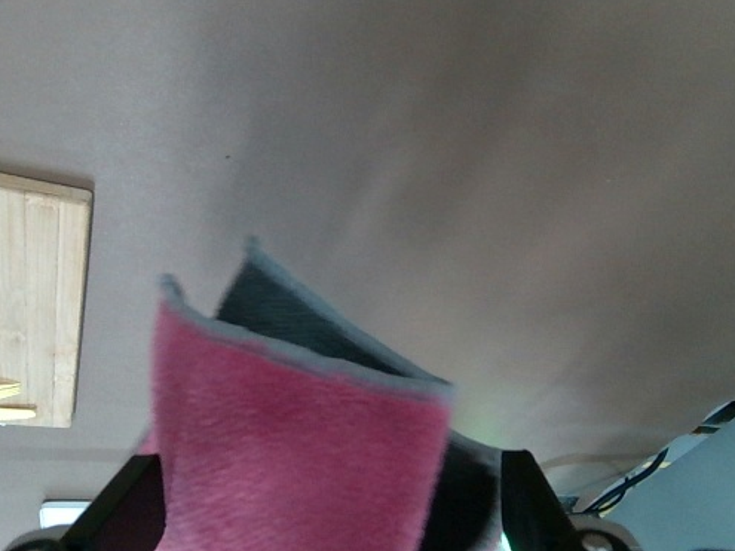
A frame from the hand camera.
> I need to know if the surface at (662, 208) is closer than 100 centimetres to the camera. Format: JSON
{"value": true}
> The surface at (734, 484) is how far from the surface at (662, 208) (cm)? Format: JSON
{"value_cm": 62.4}
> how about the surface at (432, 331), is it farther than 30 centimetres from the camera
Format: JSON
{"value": true}
